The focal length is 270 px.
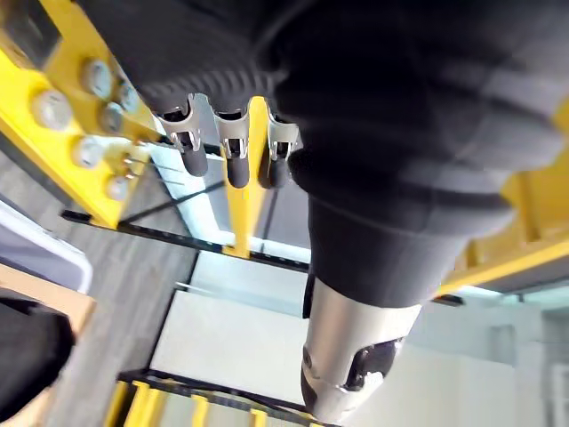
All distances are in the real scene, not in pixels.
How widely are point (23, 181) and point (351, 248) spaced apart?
114.6 centimetres

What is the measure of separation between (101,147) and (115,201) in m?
0.200

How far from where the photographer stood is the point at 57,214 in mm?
972

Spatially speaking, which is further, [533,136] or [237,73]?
[237,73]

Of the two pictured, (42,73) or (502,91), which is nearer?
(502,91)

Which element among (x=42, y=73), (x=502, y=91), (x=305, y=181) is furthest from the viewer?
(x=42, y=73)

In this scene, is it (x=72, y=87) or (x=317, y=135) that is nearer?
(x=317, y=135)

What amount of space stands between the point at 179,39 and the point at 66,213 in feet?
4.004

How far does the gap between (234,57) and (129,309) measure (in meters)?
1.875

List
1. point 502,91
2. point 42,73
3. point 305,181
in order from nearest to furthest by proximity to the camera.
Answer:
point 502,91 < point 305,181 < point 42,73

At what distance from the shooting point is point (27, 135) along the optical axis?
1.995 feet

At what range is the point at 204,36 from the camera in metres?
0.067

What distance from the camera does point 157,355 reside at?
6.836 ft

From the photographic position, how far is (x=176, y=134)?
5.51 inches

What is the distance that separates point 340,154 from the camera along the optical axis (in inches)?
2.58

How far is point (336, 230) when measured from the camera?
76 mm

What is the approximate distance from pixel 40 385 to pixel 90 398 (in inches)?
60.31

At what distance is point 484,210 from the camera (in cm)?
6.5

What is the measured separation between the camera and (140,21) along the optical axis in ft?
0.213

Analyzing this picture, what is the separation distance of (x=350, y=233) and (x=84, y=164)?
924mm

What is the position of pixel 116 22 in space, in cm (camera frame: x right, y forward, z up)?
(-4.2, 6.5, 4.9)

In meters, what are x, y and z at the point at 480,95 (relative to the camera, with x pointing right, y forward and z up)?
(0.036, 0.050, 0.024)

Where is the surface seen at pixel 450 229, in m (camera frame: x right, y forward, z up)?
(0.039, 0.066, -0.001)
